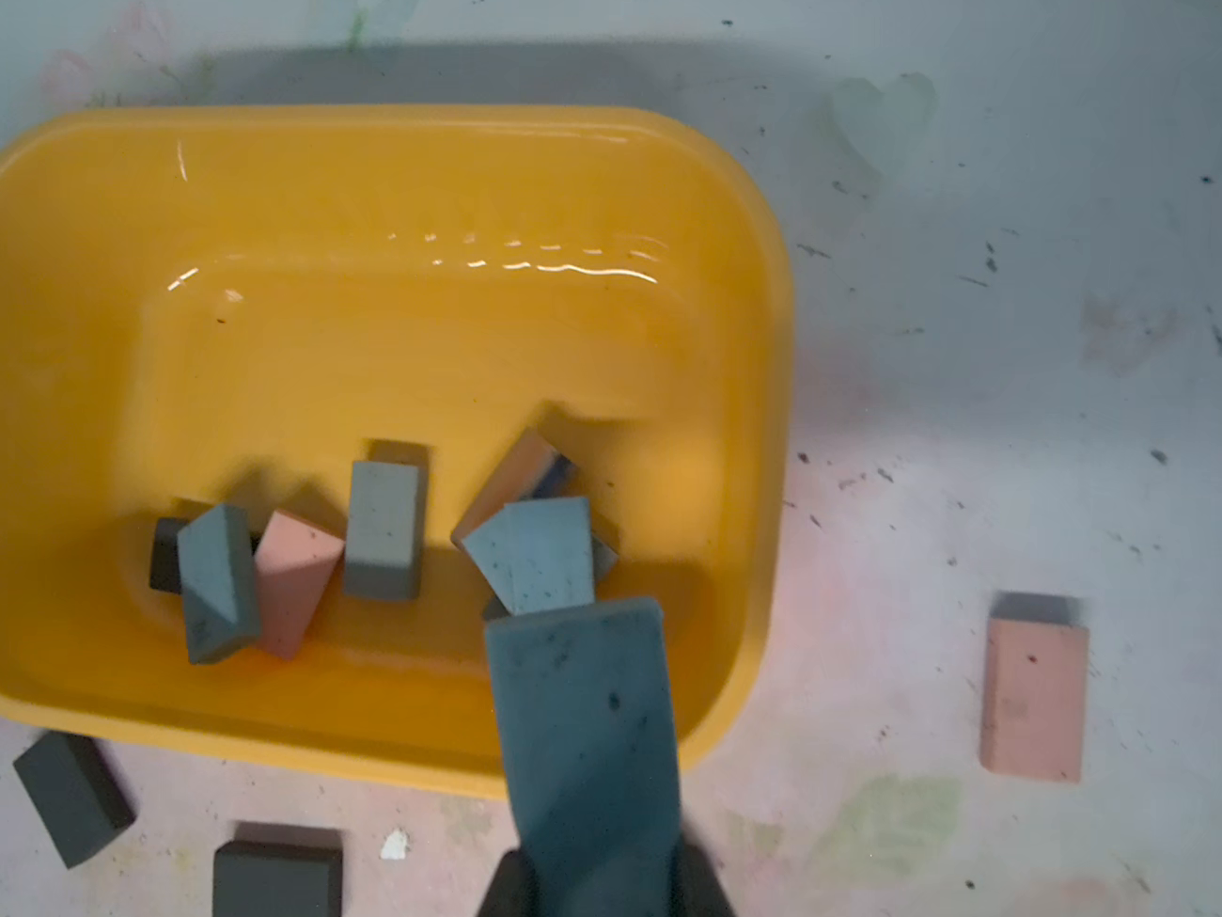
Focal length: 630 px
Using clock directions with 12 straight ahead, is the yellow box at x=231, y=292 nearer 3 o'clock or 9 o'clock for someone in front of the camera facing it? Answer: 3 o'clock
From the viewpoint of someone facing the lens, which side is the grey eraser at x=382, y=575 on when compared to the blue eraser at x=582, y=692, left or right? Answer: right
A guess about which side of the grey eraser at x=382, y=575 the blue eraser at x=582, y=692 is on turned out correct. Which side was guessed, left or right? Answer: right
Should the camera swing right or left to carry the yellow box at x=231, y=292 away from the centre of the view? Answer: right
